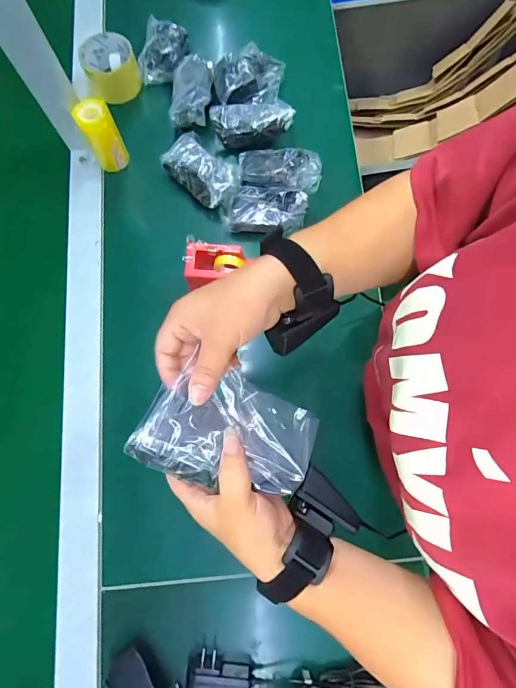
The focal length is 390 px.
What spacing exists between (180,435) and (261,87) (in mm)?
598

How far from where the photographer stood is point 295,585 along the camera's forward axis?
29.6 cm

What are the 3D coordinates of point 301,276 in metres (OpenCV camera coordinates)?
(0.033, -0.051, 0.299)

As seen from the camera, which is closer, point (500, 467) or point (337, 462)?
point (500, 467)

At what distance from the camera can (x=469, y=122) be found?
81.0 cm

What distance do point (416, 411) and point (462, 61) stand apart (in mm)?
919

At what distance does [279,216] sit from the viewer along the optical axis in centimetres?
56.2

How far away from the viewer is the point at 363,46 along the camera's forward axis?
93.5cm

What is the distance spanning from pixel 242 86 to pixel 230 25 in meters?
0.794

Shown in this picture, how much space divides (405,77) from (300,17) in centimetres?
32.4

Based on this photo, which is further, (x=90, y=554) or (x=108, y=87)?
(x=108, y=87)

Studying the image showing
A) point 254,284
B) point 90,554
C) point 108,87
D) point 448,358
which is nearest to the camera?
point 448,358

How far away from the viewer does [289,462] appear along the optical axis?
29.4 cm

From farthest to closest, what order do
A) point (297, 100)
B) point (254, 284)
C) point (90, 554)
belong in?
point (297, 100) → point (90, 554) → point (254, 284)

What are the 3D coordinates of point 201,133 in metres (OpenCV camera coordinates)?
(-0.090, -0.333, 0.619)

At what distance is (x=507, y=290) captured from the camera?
0.207 m

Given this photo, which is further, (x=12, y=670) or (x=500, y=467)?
(x=12, y=670)

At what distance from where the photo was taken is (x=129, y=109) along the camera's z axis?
645mm

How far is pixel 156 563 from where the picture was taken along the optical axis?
19.75 inches

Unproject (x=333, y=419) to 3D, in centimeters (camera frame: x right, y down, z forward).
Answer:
(11.0, 11.0, 57.2)

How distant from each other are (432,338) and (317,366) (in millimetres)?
331

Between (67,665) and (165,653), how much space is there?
111 millimetres

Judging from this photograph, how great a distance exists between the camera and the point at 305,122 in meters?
1.471
